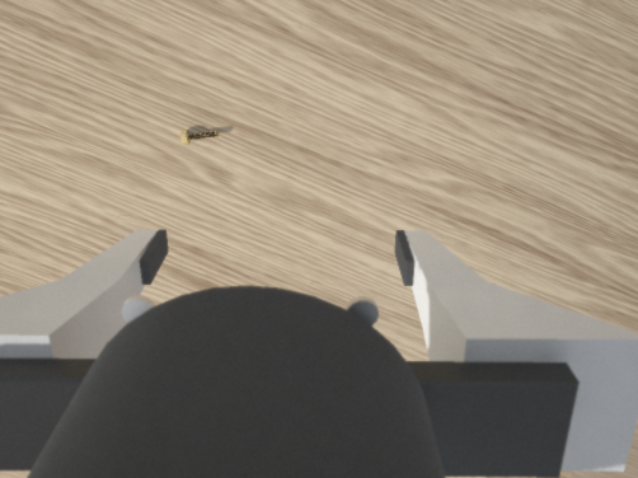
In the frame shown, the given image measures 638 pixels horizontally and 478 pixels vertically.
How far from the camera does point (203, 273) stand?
31.2 centimetres

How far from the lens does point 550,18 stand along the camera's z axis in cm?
25.7

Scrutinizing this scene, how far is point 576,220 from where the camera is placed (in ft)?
0.977

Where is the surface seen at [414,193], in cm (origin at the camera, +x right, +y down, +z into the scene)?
(4.9, -2.4, 29.2)

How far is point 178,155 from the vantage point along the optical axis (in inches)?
11.20

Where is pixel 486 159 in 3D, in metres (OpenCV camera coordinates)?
(0.084, -0.040, 0.285)

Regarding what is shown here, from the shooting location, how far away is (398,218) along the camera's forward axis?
298 millimetres

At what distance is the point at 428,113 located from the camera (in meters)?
0.275

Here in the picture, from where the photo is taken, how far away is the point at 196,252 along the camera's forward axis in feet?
1.006

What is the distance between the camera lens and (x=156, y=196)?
0.963ft
